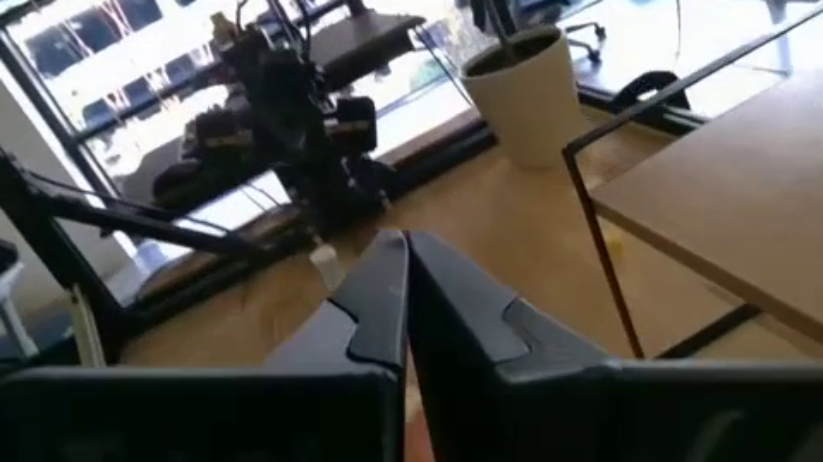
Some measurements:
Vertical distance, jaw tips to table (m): 0.28
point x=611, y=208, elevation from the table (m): 0.15
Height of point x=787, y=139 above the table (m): 0.15
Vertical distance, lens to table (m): 0.34
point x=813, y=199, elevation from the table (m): 0.15
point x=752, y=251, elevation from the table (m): 0.15
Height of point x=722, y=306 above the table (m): 0.00
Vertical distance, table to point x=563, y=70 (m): 0.10
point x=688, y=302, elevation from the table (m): 0.00
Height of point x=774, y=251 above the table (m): 0.15
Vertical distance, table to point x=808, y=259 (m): 0.15
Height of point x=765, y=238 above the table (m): 0.15
